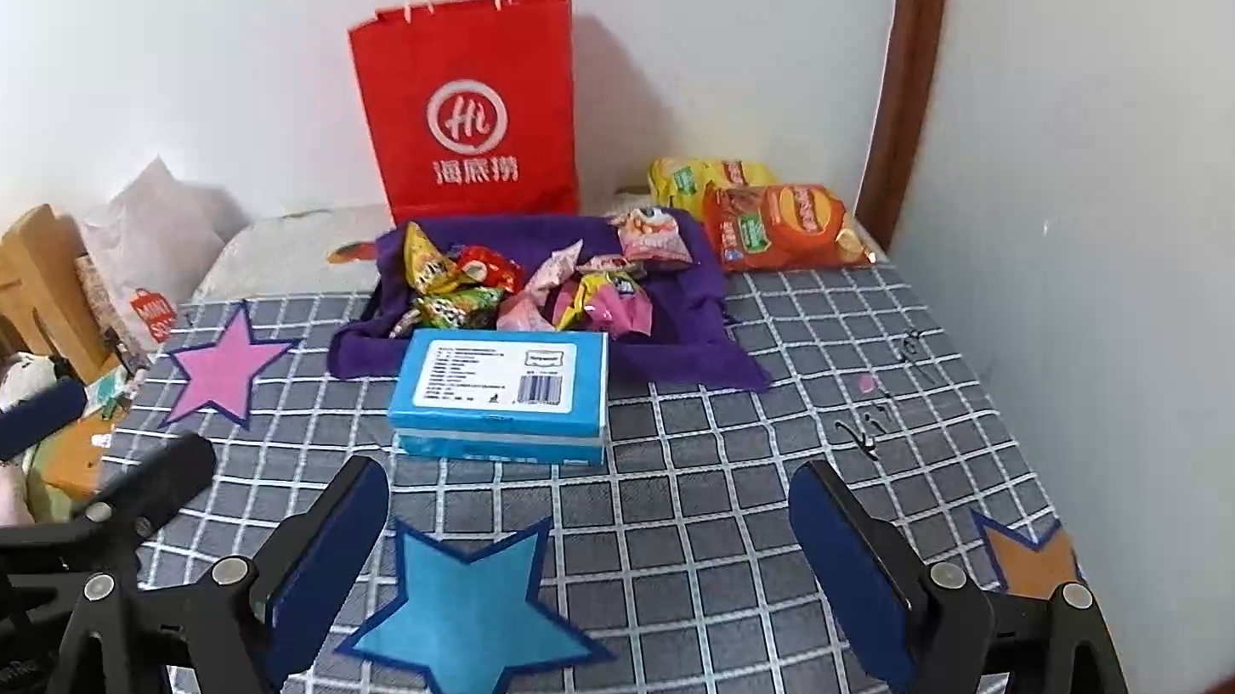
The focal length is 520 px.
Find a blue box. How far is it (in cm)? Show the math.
Location: (473, 394)
Endpoints: (496, 458), (499, 332)
Apparent span = √((499 - 496)² + (458 - 332)²) = 126 px
True span ≈ 9.5 cm
Depth = focal length × true span / apparent span = 520 × 9.5 / 126 = 39.2 cm
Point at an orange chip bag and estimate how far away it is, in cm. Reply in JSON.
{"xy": [756, 226], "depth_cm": 53.9}
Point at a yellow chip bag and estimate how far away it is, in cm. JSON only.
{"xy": [680, 183], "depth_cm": 60.1}
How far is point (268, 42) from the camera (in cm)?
51.3
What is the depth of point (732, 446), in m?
0.385
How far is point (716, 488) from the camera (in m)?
0.360
